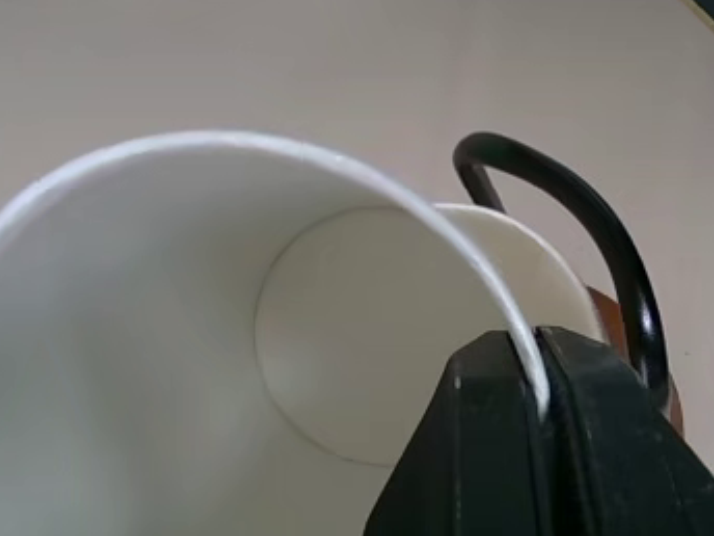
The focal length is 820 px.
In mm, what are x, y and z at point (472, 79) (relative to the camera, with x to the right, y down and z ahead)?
(43, -70, 305)

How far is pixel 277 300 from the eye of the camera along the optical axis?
0.158 m

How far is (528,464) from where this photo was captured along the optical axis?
67mm

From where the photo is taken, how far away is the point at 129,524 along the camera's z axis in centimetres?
11.6

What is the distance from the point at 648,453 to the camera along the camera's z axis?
0.066 m

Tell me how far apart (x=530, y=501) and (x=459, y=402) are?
0.012m

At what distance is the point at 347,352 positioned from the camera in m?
0.158

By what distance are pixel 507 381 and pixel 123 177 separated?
0.142ft

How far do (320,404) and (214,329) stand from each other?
1.15 inches

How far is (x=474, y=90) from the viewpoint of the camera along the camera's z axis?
30.3cm

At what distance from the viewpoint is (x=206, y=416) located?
0.148 meters

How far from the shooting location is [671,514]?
0.061 m

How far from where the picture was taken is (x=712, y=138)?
0.885 feet

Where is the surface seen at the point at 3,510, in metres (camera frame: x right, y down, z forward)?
(-0.041, 0.028, 0.097)

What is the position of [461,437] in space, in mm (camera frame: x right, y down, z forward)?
(9, 14, 69)

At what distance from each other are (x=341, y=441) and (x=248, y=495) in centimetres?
2.5
